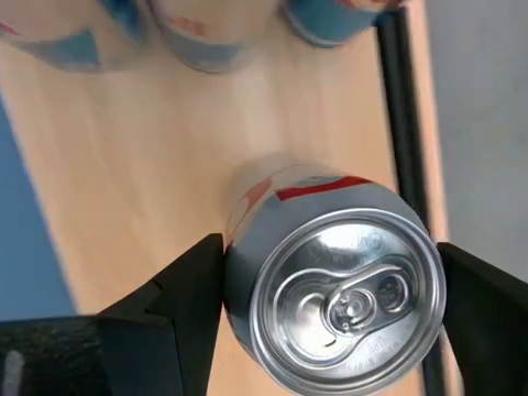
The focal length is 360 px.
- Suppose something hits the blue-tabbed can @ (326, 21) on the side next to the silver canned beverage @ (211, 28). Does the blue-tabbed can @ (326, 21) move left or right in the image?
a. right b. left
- a
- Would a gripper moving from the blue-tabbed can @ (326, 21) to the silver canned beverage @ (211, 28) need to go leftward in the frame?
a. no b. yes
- b
